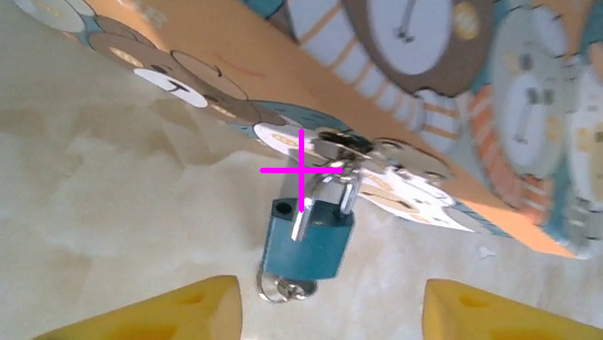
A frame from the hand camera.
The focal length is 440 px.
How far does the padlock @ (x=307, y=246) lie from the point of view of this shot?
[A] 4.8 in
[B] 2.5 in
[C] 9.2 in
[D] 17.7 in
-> A
